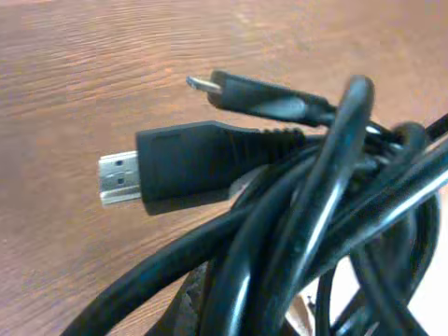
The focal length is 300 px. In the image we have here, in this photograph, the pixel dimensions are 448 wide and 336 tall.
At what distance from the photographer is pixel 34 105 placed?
26.0 cm

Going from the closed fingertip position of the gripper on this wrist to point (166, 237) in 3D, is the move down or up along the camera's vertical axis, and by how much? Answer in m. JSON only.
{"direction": "down", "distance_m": 0.027}

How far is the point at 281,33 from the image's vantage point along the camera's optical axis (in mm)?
345

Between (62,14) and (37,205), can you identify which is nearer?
(37,205)

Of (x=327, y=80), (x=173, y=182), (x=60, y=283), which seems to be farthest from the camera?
(x=327, y=80)

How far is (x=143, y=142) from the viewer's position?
10.2cm

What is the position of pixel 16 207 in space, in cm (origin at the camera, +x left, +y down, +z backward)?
(16.3, 3.1, -24.2)

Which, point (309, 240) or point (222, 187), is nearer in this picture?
point (309, 240)

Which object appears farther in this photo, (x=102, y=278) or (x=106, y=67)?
(x=106, y=67)

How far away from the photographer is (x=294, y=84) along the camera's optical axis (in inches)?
13.23

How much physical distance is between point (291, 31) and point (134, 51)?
0.180 metres

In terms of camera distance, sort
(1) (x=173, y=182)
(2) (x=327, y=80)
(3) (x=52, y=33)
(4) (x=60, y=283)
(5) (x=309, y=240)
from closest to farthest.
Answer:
(5) (x=309, y=240), (1) (x=173, y=182), (4) (x=60, y=283), (3) (x=52, y=33), (2) (x=327, y=80)

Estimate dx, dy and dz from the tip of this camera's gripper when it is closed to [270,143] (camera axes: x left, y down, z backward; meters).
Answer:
(-0.015, -0.042, -0.011)

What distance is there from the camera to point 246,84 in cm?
10.4

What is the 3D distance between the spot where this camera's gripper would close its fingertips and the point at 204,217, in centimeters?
18.7

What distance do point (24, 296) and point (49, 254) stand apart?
0.034 meters

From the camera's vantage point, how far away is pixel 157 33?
0.304 metres

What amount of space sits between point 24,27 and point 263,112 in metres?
0.274

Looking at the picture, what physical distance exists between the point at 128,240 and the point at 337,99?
0.888 feet

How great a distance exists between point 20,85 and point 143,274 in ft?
0.850

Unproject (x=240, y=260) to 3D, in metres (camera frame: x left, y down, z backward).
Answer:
(-0.004, 0.020, -0.066)

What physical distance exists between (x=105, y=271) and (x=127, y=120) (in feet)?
0.436

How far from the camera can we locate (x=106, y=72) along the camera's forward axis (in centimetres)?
28.2

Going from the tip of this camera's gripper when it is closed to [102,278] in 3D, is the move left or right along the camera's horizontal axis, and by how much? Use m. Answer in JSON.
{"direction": "left", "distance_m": 0.100}

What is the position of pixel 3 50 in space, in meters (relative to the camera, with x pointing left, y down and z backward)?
(0.189, -0.101, -0.262)

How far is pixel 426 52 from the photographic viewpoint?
0.406 m

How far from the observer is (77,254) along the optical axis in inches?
9.71
